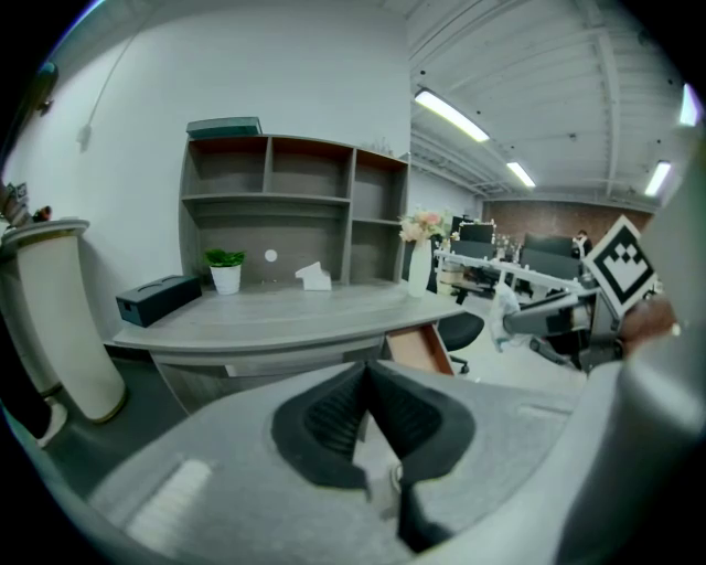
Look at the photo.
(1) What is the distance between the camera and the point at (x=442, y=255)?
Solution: 2649 millimeters
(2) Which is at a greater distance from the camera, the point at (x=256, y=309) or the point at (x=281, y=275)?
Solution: The point at (x=281, y=275)
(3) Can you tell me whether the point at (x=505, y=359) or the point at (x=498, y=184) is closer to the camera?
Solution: The point at (x=505, y=359)
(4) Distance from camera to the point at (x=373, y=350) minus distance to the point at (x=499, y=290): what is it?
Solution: 320 millimeters
